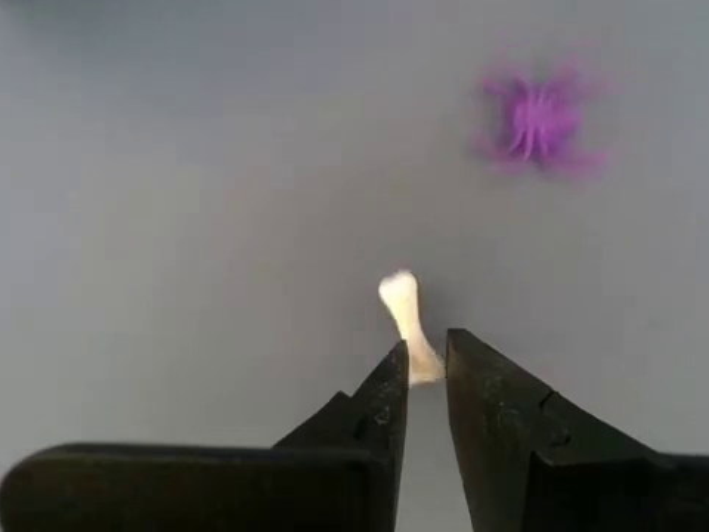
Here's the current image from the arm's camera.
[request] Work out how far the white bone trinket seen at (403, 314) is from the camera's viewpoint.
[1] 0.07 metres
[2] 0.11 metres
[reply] 2
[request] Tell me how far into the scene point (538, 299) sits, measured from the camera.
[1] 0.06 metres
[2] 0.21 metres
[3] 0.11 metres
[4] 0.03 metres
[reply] 3
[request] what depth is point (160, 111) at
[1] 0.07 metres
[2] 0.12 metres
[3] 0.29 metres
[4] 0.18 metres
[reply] 2
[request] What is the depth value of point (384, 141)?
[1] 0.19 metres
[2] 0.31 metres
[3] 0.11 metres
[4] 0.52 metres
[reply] 3
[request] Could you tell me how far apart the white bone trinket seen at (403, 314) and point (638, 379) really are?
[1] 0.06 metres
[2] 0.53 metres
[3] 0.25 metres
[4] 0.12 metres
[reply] 1
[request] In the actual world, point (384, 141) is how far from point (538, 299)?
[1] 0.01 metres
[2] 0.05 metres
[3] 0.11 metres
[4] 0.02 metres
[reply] 2
